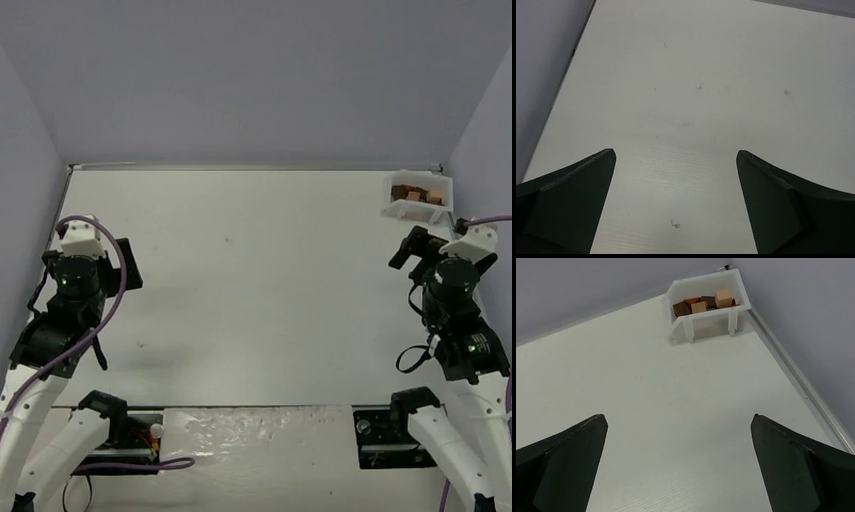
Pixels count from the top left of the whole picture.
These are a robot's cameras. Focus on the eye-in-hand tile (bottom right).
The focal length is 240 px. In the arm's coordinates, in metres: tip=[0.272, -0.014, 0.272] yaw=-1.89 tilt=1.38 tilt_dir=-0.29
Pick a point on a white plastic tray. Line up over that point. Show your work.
White plastic tray: at (695, 325)
Where the gripper would land: (705, 485)
Gap right in the image ~ -0.003 m
Gap up in the image ~ 0.301 m
Image right, in the arm's axes = (cos(yaw), sin(yaw)) = (cos(-1.89), sin(-1.89)) = (-0.314, -0.949)
Image up, in the arm's axes = (-sin(yaw), cos(yaw)) = (0.949, -0.314)
Move = gap right * image right + gap up * image up = -0.003 * (-0.314, -0.949) + 0.301 * (0.949, -0.314) = (0.287, -0.092) m
Target = tip + move = (0.272, -0.014) + (0.287, -0.092) = (0.559, -0.106) m
Distance to move = sqrt(0.287**2 + (-0.092)**2) = 0.301 m
Lined up already (within 0.02 m)? 0.301 >= 0.02, so no
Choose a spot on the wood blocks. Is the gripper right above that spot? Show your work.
Wood blocks: at (704, 302)
Where the gripper would land: (705, 485)
Gap right in the image ~ 0.020 m
Gap up in the image ~ 0.356 m
Image right, in the arm's axes = (cos(yaw), sin(yaw)) = (cos(-1.89), sin(-1.89)) = (-0.314, -0.949)
Image up, in the arm's axes = (-sin(yaw), cos(yaw)) = (0.949, -0.314)
Move = gap right * image right + gap up * image up = 0.020 * (-0.314, -0.949) + 0.356 * (0.949, -0.314) = (0.332, -0.131) m
Target = tip + move = (0.272, -0.014) + (0.332, -0.131) = (0.604, -0.145) m
Distance to move = sqrt(0.332**2 + (-0.131)**2) = 0.357 m
Lined up (within 0.02 m)? 0.357 >= 0.02, so no
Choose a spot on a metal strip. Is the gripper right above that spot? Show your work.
Metal strip: at (803, 387)
Where the gripper would land: (705, 485)
Gap right in the image ~ 0.195 m
Gap up in the image ~ 0.175 m
Image right, in the arm's axes = (cos(yaw), sin(yaw)) = (cos(-1.89), sin(-1.89)) = (-0.314, -0.949)
Image up, in the arm's axes = (-sin(yaw), cos(yaw)) = (0.949, -0.314)
Move = gap right * image right + gap up * image up = 0.195 * (-0.314, -0.949) + 0.175 * (0.949, -0.314) = (0.105, -0.240) m
Target = tip + move = (0.272, -0.014) + (0.105, -0.240) = (0.377, -0.254) m
Distance to move = sqrt(0.105**2 + (-0.240)**2) = 0.262 m
Lined up (within 0.02 m)? 0.262 >= 0.02, so no
